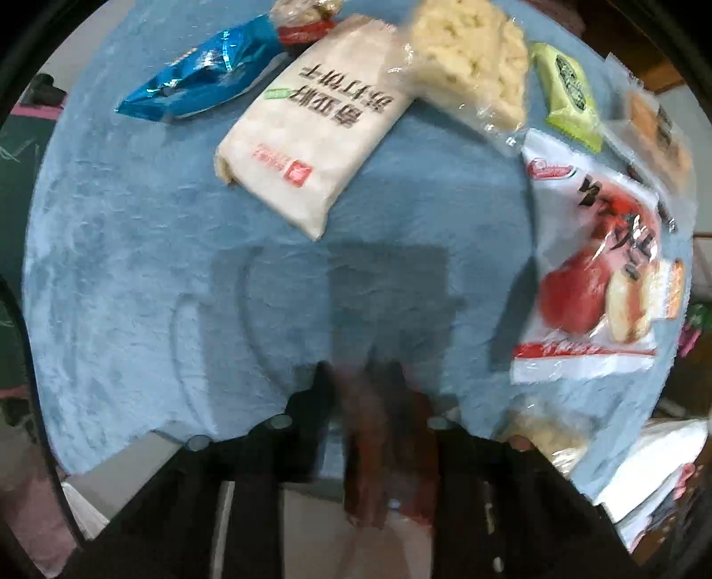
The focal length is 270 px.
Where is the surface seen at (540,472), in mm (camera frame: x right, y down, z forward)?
(52, 48, 52)

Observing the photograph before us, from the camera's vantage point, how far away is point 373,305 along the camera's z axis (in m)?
0.093

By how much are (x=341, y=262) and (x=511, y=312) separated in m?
0.068

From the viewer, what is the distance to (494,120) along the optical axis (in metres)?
0.082

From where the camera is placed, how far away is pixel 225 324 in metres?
0.098

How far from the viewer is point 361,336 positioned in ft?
0.313

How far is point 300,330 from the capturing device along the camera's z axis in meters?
0.095

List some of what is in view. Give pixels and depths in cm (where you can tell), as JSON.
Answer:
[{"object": "cream bar pack", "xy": [312, 129], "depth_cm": 8.4}, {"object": "green pack", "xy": [565, 94]}, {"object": "round blue cloth-covered table", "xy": [134, 276]}, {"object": "blue foil pack", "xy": [200, 71]}]

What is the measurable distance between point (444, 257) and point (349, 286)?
0.113ft

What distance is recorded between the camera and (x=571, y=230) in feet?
0.288

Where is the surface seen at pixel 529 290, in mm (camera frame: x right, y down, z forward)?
(70, -5, 93)

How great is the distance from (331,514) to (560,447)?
0.416 feet

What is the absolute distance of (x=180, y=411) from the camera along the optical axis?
0.106 meters

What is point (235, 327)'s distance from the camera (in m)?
0.097

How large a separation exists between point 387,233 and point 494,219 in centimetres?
4.1

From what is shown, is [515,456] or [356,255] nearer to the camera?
[515,456]

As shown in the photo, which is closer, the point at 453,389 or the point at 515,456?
the point at 515,456
